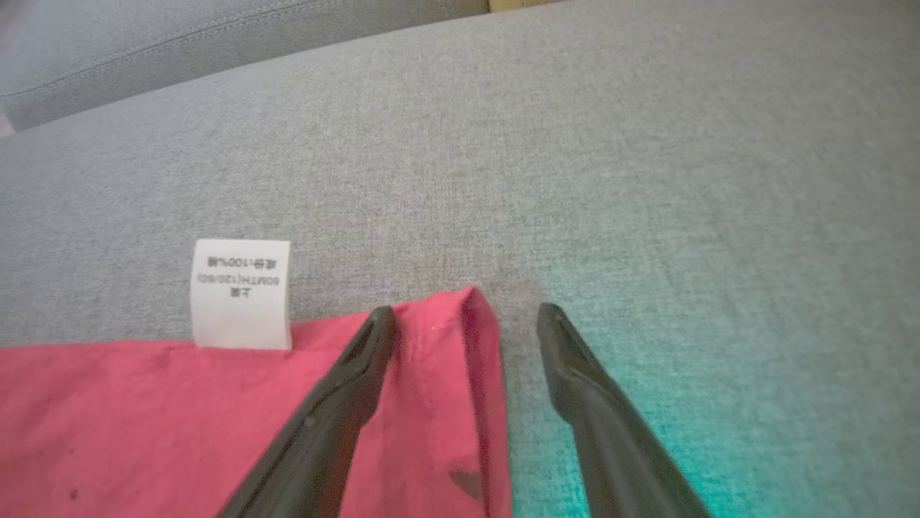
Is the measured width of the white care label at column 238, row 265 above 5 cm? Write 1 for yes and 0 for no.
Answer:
0
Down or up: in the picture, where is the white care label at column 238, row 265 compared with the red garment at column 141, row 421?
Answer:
up
